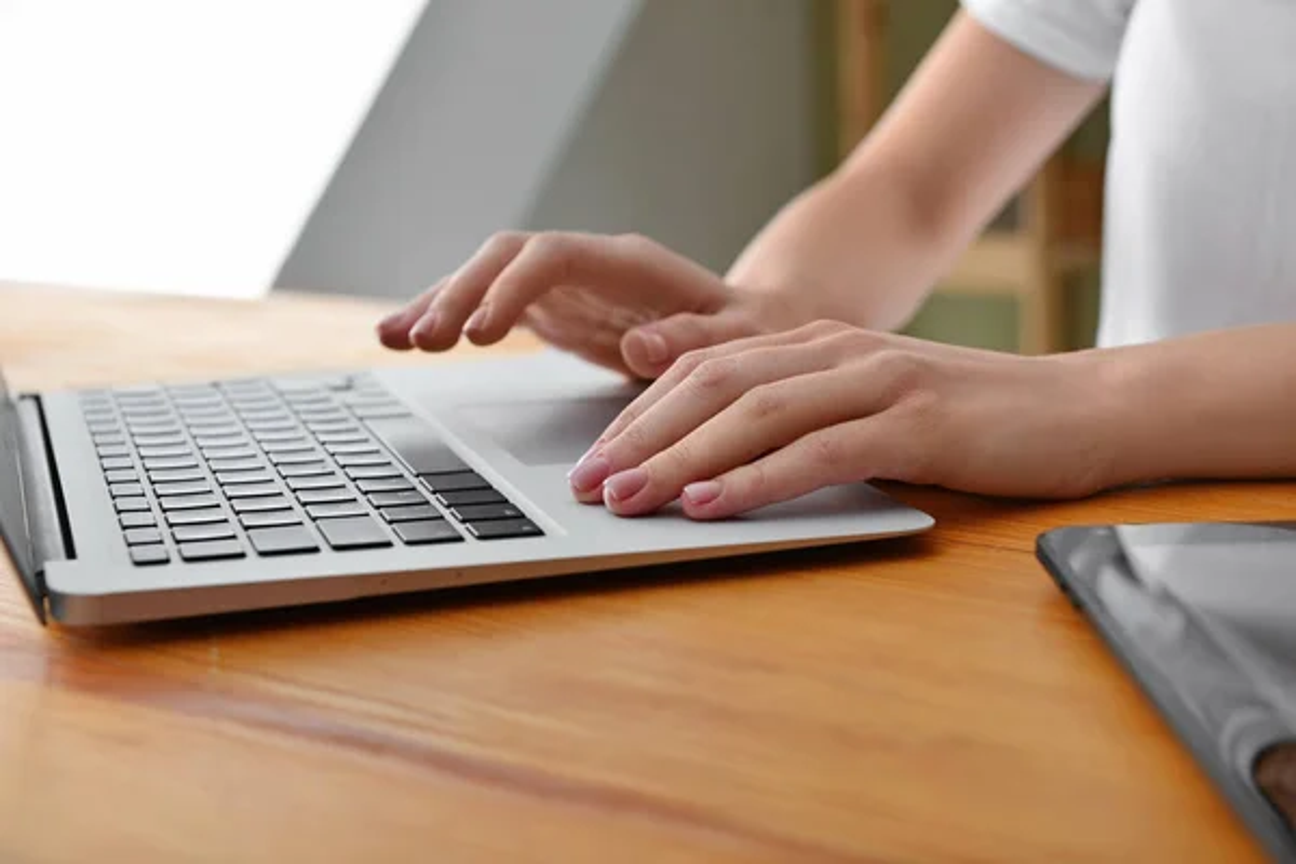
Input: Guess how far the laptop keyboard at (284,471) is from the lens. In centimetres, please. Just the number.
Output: 68.4
